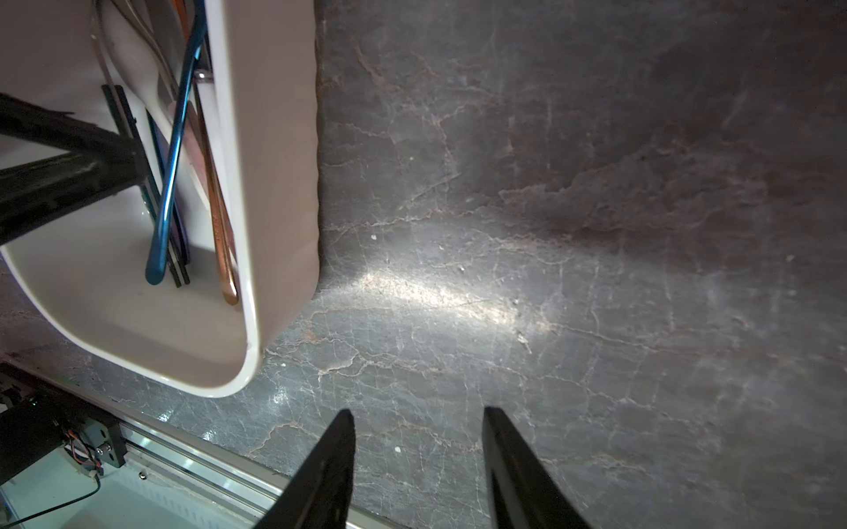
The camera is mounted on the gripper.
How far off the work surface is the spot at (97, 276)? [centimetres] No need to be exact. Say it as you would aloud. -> four centimetres
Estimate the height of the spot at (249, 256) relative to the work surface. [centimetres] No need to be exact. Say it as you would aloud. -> seven centimetres
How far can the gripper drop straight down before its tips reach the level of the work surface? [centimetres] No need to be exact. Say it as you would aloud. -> eight centimetres
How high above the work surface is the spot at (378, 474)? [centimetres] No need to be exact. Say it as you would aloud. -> zero centimetres
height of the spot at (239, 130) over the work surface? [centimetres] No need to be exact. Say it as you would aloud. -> six centimetres
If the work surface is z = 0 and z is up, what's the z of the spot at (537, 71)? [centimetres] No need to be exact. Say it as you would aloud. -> zero centimetres
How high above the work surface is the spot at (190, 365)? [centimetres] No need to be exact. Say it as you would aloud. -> six centimetres
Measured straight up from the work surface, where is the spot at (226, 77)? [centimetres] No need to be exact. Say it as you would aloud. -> seven centimetres
